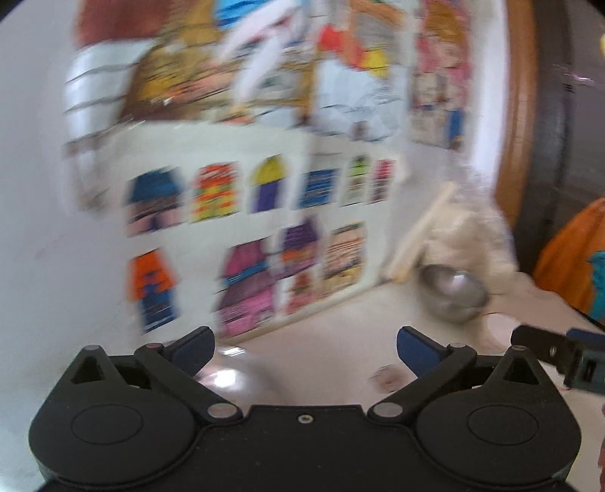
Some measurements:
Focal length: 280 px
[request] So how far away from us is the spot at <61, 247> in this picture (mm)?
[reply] ~161 mm.
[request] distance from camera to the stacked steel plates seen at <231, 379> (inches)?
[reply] ~9.6 in.
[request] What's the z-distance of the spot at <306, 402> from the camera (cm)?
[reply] ~25.2 cm.
